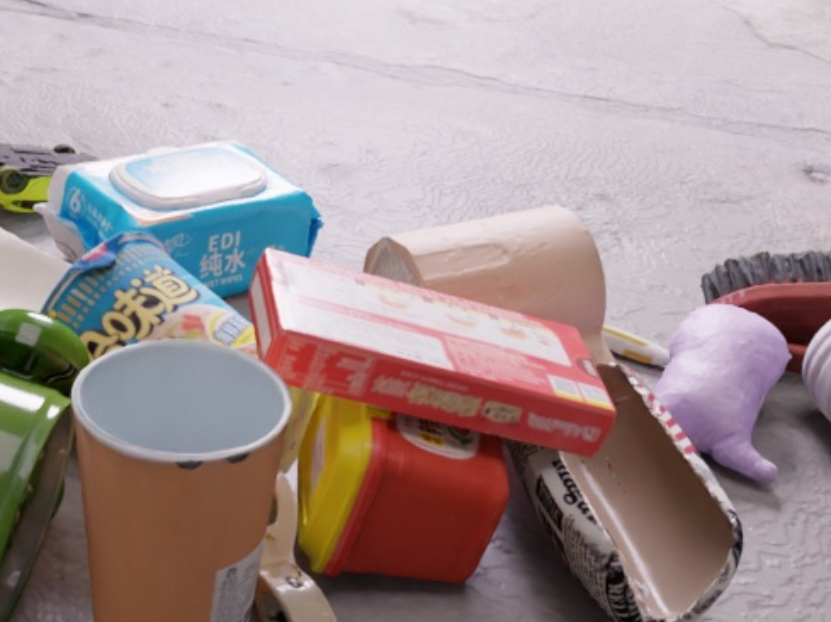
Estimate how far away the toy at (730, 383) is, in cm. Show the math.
Endpoints: (729, 304), (729, 471)
True size ≈ 8.6 cm
Size in the image = 471 - 304 = 167 px
Focal length ≈ 1560 px
Depth = focal length · true size / size in the image = 1560 · 8.6 / 167 = 80.3 cm
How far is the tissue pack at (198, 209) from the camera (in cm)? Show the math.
Endpoints: (53, 177), (315, 243)
True size ≈ 15.0 cm
Size in the image = √((315 - 53)² + (243 - 177)²) = 270 px
Depth = focal length · true size / size in the image = 1560 · 15.0 / 270 = 86.7 cm
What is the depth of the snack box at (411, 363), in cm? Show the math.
Endpoints: (252, 310), (612, 405)
True size ≈ 15.9 cm
Size in the image = √((612 - 252)² + (405 - 310)²) = 372 px
Depth = focal length · true size / size in the image = 1560 · 15.9 / 372 = 66.7 cm
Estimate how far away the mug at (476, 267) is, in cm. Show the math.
Endpoints: (364, 257), (611, 355)
True size ≈ 13.8 cm
Size in the image = √((611 - 364)² + (355 - 257)²) = 266 px
Depth = focal length · true size / size in the image = 1560 · 13.8 / 266 = 80.9 cm
